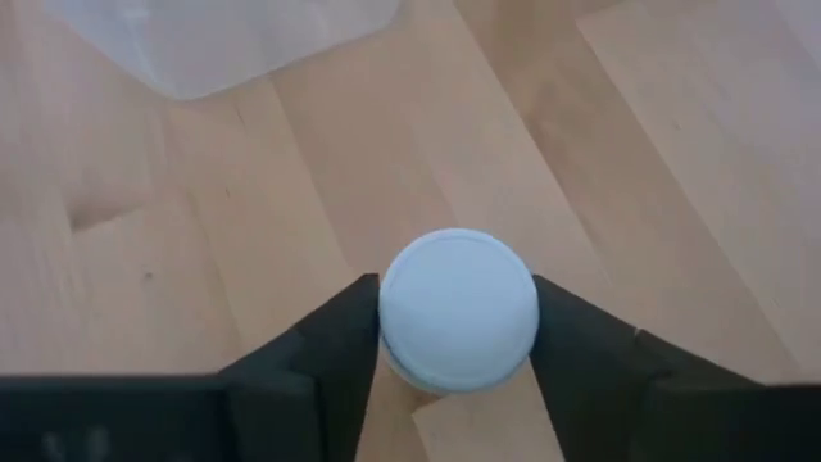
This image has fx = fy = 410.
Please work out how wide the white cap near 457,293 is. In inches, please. ~1.4 in.
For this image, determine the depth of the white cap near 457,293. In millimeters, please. ~92 mm.
